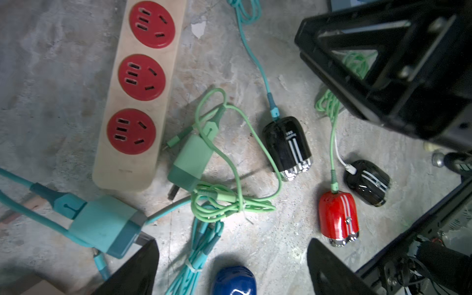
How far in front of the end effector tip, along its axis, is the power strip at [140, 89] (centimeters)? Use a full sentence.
The approach depth from the fingertips to the power strip at [140, 89] is about 9.1 cm.

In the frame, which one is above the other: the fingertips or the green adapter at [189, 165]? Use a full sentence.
The green adapter at [189, 165] appears above the fingertips in the frame.

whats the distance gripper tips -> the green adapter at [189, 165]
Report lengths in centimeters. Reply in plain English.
Straight-line range from the fingertips to the green adapter at [189, 165]: 8.3 cm.

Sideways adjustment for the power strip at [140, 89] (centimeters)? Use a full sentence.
Measured left/right from the fingertips, the power strip at [140, 89] sits 8.2 cm to the left.

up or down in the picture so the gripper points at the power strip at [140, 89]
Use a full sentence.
Going by the hand-eye camera, the hand must shift toward the power strip at [140, 89] up.

